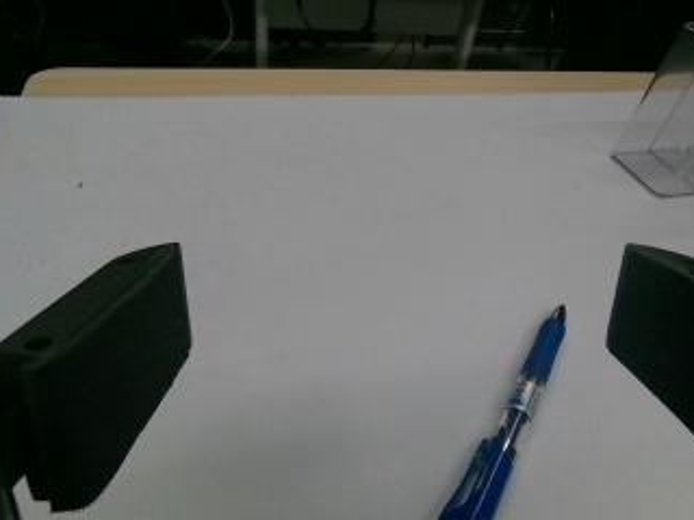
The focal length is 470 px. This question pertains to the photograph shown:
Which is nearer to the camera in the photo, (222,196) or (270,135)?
(222,196)

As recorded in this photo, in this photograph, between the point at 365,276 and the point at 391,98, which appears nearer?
the point at 365,276

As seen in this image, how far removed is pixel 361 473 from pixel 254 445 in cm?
4.1

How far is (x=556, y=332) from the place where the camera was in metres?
0.22

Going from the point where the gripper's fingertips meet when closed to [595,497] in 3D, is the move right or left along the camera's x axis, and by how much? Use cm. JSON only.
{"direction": "right", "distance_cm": 7.9}

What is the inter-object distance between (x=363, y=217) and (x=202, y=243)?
0.09m

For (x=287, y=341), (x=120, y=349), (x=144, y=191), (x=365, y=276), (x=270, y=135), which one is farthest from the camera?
(x=270, y=135)

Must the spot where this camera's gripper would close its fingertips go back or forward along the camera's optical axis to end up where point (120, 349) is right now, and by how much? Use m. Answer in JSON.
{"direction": "back", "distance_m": 0.040}

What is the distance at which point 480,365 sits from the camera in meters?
0.21

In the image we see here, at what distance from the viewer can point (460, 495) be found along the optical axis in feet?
0.54

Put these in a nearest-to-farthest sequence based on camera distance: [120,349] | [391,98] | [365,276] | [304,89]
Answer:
[120,349] < [365,276] < [391,98] < [304,89]

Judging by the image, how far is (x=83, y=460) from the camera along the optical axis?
65mm

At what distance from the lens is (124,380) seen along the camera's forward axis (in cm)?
7.4

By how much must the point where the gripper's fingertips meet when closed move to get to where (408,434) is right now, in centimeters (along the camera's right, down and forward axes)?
(0.9, 6.2, 7.2)

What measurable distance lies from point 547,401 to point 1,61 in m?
1.44

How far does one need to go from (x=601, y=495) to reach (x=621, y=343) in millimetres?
114

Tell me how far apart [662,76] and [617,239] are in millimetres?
129

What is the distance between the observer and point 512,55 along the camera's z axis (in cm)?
226.3

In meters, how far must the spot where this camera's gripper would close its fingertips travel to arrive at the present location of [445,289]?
0.14

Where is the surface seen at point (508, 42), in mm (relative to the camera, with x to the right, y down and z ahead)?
(804, -1084, 2289)

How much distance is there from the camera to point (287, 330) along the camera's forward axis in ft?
0.70

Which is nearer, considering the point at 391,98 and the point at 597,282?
the point at 597,282

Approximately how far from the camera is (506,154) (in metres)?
0.35

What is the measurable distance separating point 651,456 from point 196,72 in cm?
44.1

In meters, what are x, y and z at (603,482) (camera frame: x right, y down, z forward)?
(0.100, 0.087, 0.178)

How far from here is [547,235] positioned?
286 millimetres

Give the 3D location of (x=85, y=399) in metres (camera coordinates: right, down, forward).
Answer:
(-0.036, 0.019, 0.065)
